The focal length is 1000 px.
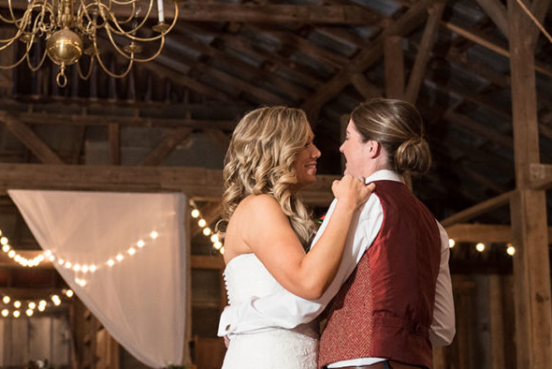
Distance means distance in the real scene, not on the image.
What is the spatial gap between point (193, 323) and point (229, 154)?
994cm

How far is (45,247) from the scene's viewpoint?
8953 mm

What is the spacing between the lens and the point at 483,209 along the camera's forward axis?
8.21m

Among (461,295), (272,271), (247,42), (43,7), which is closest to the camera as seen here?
(272,271)

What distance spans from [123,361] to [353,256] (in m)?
10.1

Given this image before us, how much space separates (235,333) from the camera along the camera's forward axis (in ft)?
8.20

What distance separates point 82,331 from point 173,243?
13.9ft

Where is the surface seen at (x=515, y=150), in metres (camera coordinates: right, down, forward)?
(1.71, -0.25, 7.29)

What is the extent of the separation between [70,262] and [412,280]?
23.3ft

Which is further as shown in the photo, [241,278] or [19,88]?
[19,88]

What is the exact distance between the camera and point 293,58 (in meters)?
11.0

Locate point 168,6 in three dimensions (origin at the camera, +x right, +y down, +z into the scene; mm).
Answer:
(-1032, -1719, 9589)

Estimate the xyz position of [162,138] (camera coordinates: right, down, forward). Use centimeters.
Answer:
(-139, -57, 1223)

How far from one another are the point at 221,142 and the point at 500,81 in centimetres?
400

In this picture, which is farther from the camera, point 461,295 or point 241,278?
point 461,295

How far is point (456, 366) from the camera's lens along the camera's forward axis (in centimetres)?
1286

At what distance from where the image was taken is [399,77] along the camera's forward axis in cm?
929

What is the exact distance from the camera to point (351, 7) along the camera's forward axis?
30.9ft

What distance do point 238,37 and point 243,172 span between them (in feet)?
27.5

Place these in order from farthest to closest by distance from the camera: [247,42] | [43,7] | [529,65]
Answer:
[247,42] > [529,65] > [43,7]

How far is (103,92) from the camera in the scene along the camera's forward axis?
11969 millimetres

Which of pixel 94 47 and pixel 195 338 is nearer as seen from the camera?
pixel 94 47

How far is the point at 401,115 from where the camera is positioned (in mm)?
2412
